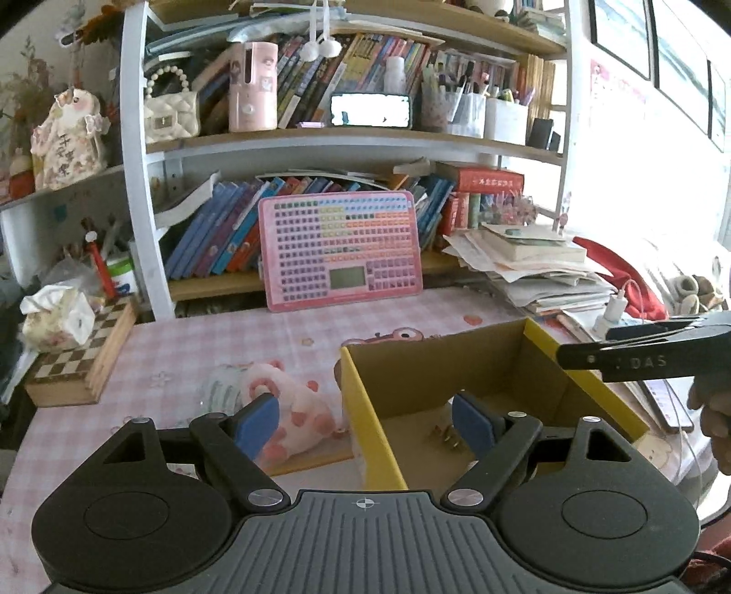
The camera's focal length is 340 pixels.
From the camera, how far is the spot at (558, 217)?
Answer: roughly 29.3 in
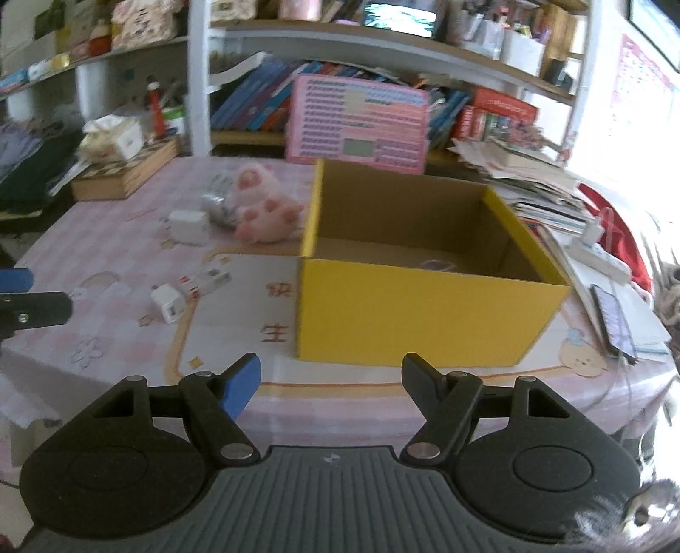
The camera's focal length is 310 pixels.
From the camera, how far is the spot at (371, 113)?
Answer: roughly 25.0 in
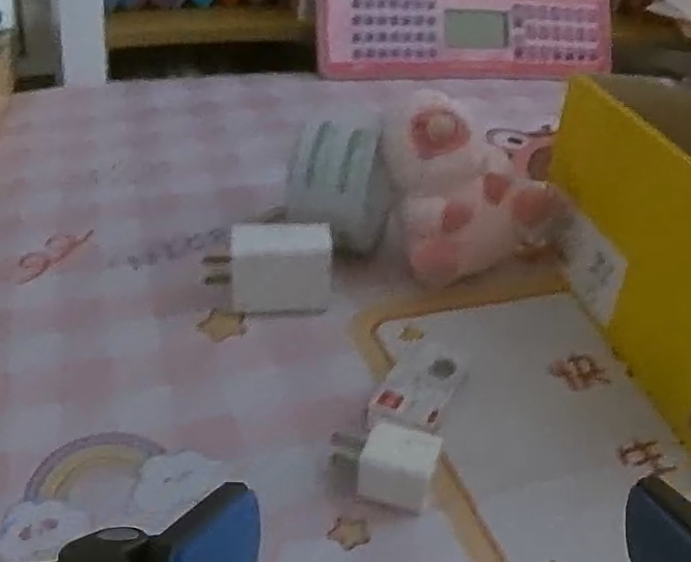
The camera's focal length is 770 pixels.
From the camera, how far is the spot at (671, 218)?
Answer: roughly 13.1 in
